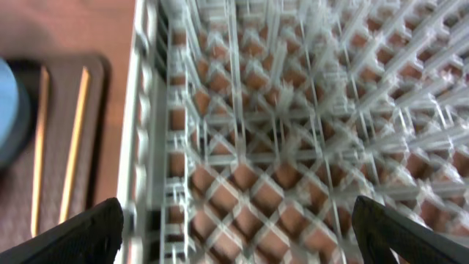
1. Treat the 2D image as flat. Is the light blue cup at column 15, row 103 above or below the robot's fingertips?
above
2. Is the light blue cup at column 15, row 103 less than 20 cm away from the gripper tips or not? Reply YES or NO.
NO
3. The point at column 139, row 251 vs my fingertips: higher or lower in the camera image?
lower
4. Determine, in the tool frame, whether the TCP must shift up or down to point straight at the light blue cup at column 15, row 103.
down
